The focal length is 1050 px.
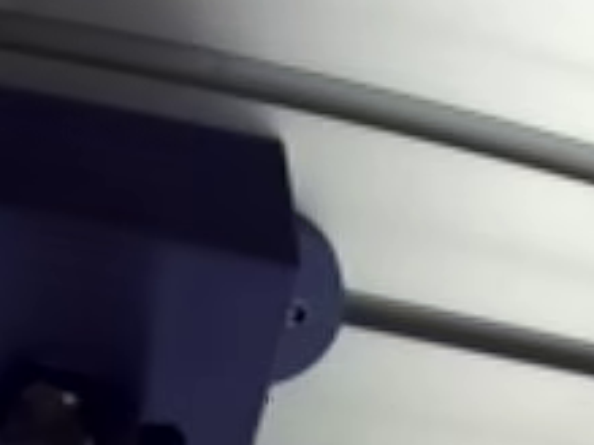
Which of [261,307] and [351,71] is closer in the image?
[261,307]

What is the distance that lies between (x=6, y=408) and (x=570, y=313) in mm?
146

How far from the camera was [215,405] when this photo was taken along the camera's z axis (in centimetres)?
17.7

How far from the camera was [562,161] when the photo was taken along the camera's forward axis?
0.811 ft

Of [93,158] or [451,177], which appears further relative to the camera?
[451,177]

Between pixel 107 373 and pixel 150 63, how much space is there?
8.6 cm

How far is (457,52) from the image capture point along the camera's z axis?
231 millimetres

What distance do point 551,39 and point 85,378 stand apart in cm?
13.0

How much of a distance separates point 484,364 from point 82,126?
119mm

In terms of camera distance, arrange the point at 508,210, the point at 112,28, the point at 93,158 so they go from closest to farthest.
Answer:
the point at 93,158 → the point at 112,28 → the point at 508,210

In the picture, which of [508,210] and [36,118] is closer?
[36,118]

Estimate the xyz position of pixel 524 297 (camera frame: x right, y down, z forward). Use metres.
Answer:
(0.057, 0.018, 0.254)

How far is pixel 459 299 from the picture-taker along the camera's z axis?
0.253 metres

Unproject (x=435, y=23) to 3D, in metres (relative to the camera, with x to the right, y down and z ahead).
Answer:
(0.031, -0.045, 0.228)

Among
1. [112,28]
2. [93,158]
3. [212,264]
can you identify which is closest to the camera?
[212,264]

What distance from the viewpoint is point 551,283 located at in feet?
0.832

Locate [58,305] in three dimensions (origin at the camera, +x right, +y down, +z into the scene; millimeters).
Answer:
(-39, 13, 169)

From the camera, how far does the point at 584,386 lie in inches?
10.46

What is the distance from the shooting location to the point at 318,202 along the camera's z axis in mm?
243

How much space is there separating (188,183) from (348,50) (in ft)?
0.187

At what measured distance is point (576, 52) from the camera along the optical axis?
9.12 inches

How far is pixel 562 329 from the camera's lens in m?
0.258
